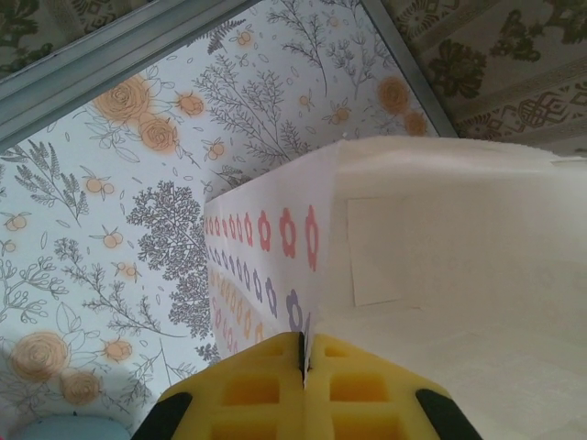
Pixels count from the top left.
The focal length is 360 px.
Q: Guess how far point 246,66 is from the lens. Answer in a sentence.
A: That's 13 inches.
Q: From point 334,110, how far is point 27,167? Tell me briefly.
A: Roughly 11 inches in a straight line.
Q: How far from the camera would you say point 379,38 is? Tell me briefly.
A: Around 15 inches.
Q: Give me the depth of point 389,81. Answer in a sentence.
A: It's 15 inches away.
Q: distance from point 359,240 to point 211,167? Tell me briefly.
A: Straight line: 6 inches.
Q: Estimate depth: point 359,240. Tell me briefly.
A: Estimated at 12 inches.
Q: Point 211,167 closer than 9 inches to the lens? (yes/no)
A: no
